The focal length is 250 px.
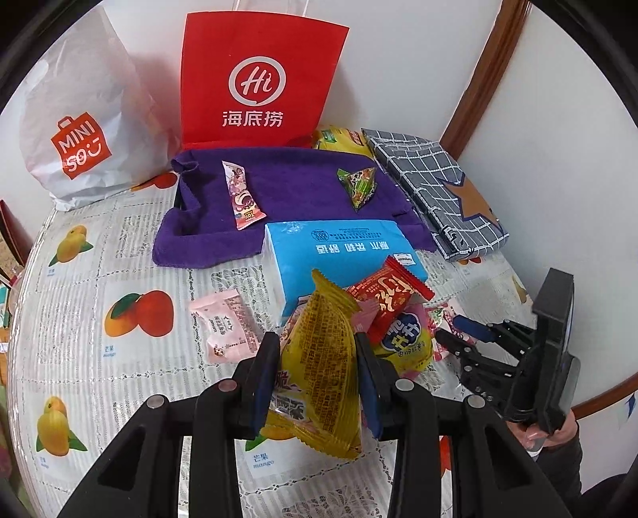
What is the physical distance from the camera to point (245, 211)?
0.287m

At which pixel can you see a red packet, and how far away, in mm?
(389, 299), 178 mm

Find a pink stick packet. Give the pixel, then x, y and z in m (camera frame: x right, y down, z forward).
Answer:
[241,195], at (-0.092, -0.103, 0.289)

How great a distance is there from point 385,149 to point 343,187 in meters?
0.128

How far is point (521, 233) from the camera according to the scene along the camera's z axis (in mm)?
463

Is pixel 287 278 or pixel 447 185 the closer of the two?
pixel 287 278

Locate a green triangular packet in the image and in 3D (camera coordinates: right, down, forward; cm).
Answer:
(357, 185), at (6.4, -13.6, 34.6)

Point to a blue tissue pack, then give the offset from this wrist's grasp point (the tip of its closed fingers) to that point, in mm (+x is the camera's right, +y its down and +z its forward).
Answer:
(339, 251), offset (23, -58, 91)

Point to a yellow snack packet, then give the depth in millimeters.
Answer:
[319, 359], 96 millimeters

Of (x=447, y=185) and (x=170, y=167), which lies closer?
(x=170, y=167)

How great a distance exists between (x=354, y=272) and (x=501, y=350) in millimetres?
266

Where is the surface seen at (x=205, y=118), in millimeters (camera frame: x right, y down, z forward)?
(-165, -240, 288)

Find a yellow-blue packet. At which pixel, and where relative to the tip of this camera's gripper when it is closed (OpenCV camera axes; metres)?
[407, 339], offset (0.072, 0.014, 0.047)

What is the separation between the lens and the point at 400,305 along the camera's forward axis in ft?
0.576

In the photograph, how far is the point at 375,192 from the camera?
393mm

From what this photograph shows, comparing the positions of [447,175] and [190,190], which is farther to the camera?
[447,175]

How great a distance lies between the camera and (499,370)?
0.540 ft

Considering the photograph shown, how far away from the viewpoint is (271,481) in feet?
0.464

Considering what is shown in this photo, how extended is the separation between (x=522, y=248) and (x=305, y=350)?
0.669 m

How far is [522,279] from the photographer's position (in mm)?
477

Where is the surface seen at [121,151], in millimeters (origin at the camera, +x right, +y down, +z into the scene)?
(-271, -176, 228)

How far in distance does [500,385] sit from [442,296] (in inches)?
6.57

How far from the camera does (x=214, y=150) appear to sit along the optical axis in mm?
331
